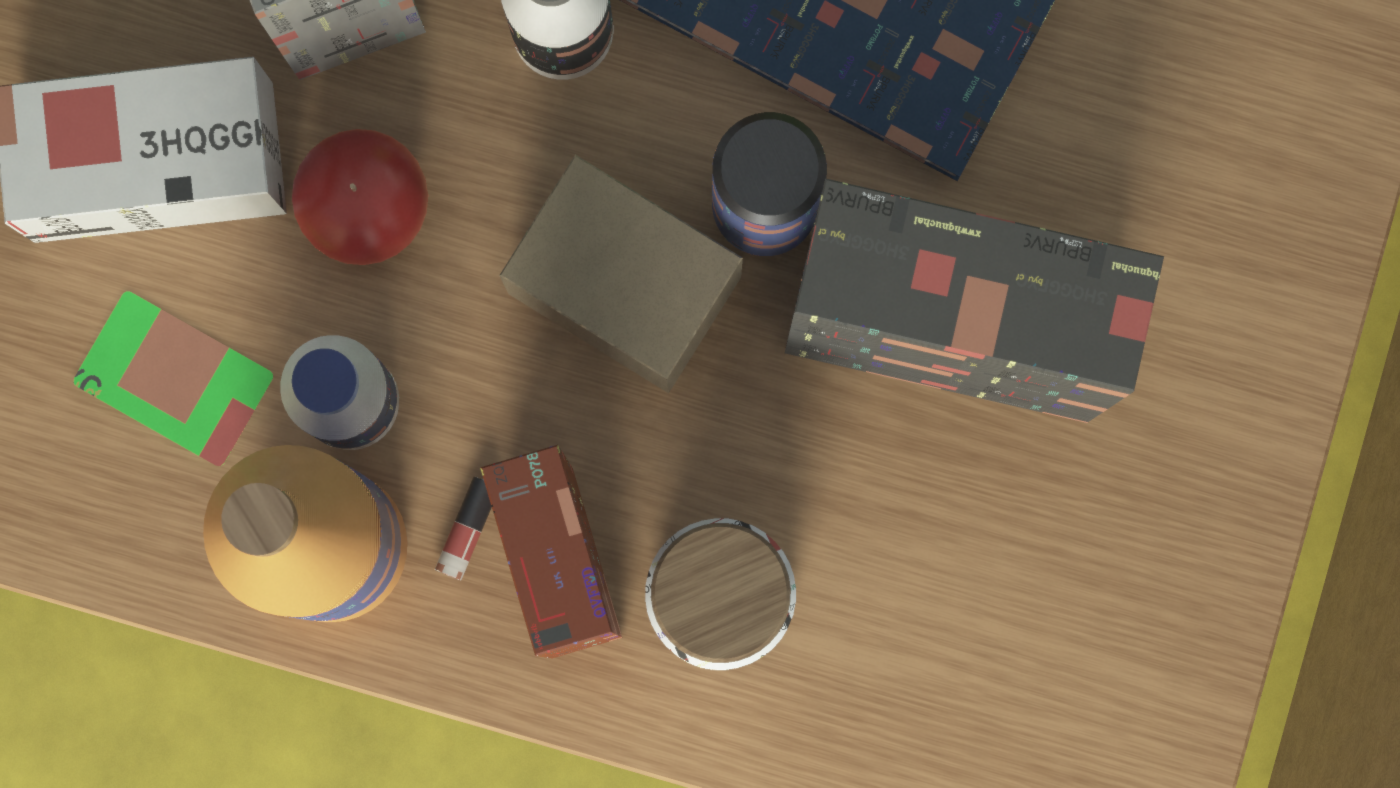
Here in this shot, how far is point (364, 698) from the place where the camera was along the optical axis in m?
2.574

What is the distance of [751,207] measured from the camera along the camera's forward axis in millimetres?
1715

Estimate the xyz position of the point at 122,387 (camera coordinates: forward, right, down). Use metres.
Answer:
(1.843, -0.286, -0.003)

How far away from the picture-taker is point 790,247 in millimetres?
1832

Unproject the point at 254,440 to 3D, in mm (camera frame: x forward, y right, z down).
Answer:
(1842, -221, 23)

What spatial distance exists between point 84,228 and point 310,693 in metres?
0.809

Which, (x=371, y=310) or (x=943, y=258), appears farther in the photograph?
(x=371, y=310)

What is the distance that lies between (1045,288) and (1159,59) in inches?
10.12

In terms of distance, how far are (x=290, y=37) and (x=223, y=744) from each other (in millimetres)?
930

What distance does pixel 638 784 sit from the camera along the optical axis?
2569mm

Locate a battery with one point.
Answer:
[465,531]

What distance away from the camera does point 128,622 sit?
183.6 centimetres

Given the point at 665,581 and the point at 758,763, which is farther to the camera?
the point at 758,763

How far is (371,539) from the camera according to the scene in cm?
165.0

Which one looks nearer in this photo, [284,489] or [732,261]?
[284,489]

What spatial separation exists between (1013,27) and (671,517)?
0.296 m

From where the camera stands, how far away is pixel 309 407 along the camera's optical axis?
5.635ft

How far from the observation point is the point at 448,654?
1834mm
